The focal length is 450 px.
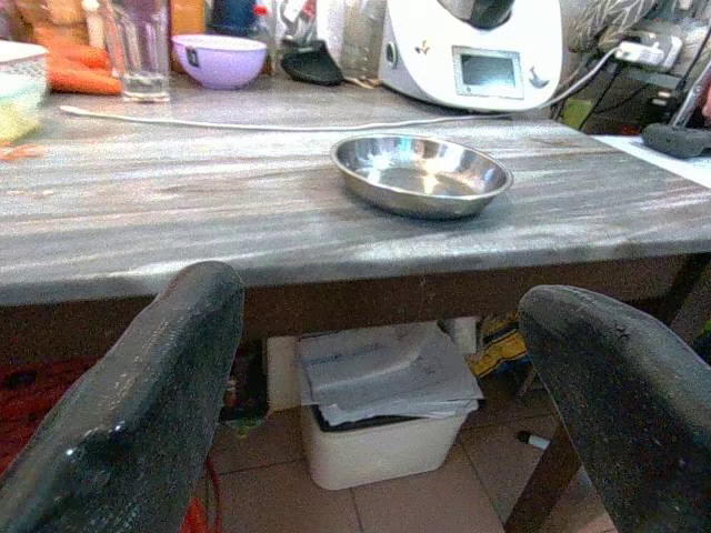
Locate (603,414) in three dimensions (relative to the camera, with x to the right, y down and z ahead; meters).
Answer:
(0.041, 0.025, 0.074)

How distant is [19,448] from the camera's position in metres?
0.42

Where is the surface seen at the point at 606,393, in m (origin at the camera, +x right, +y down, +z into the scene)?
(0.041, 0.021, 0.074)

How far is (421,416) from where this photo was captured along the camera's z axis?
80.7 cm

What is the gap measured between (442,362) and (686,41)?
699 millimetres

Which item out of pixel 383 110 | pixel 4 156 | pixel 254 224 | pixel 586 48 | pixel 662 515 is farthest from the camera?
pixel 586 48

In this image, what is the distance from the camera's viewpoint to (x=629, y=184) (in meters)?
0.49

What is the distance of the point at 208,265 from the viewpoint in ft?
0.31

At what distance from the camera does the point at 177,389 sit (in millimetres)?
66

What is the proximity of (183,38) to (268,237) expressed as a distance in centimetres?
52.3

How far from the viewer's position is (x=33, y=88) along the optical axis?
41.9 centimetres

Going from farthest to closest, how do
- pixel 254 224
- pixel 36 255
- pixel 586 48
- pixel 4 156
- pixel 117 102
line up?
pixel 586 48 > pixel 117 102 > pixel 4 156 > pixel 254 224 > pixel 36 255

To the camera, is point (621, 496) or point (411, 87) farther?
point (411, 87)

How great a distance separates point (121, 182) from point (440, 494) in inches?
32.92

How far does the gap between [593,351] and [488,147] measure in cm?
52.1

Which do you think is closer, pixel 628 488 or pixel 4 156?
pixel 628 488

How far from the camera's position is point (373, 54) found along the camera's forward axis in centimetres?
84.5

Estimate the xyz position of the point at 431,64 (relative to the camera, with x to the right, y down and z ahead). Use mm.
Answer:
(107, -299, 666)

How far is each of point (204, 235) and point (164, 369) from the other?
0.826 ft

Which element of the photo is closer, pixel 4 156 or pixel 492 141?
pixel 4 156

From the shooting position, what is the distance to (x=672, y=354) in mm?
66

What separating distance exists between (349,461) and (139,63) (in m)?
0.72

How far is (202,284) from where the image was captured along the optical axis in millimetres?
86
